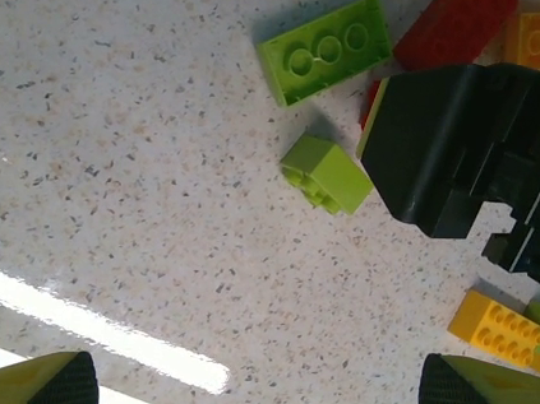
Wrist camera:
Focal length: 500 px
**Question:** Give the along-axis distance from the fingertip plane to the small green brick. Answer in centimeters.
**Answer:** 14

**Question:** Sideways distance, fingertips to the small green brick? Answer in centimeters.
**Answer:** right: 3

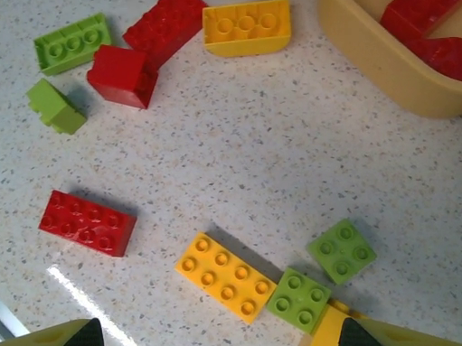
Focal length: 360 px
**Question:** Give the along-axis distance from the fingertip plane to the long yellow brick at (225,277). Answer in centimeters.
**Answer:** 12

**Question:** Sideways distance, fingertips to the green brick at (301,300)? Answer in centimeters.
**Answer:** right: 5

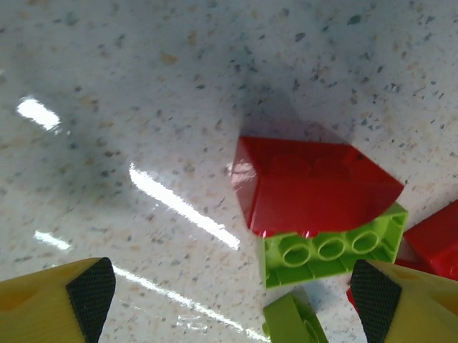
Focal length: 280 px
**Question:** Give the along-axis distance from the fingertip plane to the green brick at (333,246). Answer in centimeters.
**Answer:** 3

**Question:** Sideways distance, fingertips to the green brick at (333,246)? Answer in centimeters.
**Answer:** right: 5

